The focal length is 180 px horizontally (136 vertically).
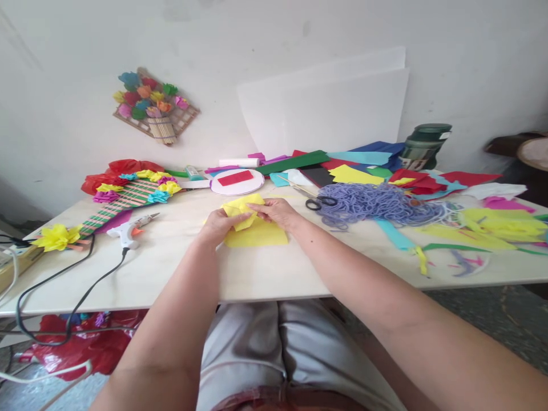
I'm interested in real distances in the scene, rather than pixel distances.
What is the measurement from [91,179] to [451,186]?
1.06 m

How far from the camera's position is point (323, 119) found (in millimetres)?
663

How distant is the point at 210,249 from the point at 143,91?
673 millimetres

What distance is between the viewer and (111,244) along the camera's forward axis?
0.34m

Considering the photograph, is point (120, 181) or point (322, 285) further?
point (120, 181)

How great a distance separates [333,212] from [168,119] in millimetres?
693

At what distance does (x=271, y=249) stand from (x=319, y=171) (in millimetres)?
414

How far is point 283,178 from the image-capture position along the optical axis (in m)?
0.61

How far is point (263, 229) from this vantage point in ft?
1.32

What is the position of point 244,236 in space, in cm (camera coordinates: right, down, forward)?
(-6.4, 8.9, 37.8)

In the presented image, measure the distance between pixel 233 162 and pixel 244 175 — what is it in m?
0.14

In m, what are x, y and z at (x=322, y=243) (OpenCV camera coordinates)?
(0.073, 0.078, 0.299)

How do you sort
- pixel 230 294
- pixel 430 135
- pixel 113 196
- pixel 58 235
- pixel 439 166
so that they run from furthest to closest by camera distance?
pixel 439 166 → pixel 430 135 → pixel 113 196 → pixel 58 235 → pixel 230 294

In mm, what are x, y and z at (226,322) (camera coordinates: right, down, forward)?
(-102, 332, 373)

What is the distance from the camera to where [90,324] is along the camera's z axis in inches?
26.85

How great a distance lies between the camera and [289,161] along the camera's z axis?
66.2 cm

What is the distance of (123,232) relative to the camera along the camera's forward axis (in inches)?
13.98

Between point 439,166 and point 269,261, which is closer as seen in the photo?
point 269,261

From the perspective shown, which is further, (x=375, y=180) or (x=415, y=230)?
(x=375, y=180)

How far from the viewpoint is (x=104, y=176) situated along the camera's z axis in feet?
1.77

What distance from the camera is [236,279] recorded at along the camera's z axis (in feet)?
0.96

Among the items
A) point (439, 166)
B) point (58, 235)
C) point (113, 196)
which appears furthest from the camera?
point (439, 166)

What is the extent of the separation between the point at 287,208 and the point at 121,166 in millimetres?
666
